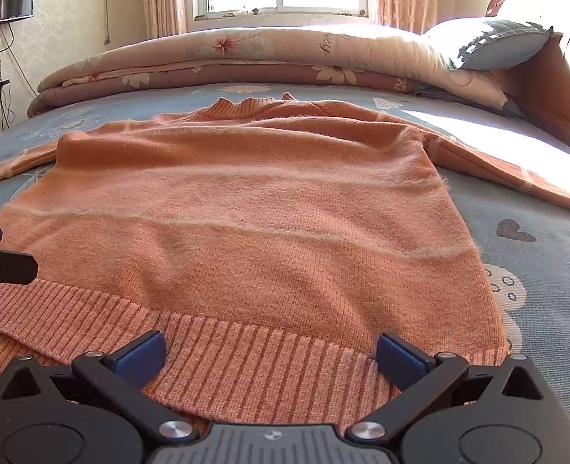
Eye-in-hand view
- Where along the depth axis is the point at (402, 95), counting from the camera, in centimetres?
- 85.6 centimetres.
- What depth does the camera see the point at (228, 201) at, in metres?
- 0.258 metres.
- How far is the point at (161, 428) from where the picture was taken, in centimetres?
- 5.4 centimetres.
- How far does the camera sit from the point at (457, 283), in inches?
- 6.9 inches.
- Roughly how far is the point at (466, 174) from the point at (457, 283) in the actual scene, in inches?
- 8.3 inches.
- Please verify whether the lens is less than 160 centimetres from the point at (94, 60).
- Yes.
